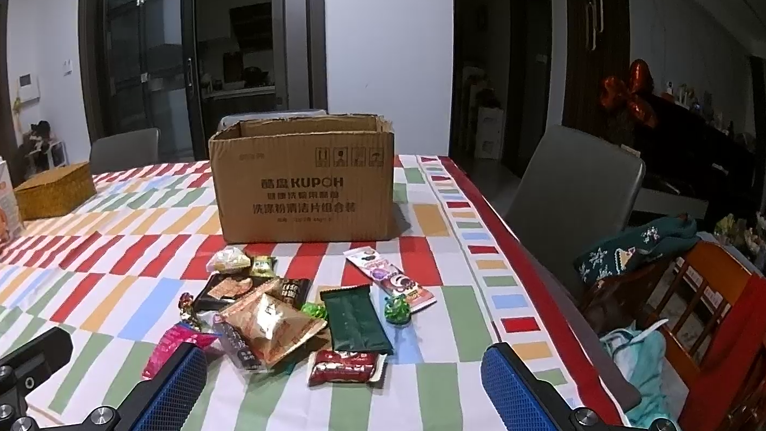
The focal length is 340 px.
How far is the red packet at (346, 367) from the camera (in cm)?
27.2
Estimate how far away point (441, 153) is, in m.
1.576
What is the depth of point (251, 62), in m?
3.336
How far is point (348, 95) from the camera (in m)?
1.470
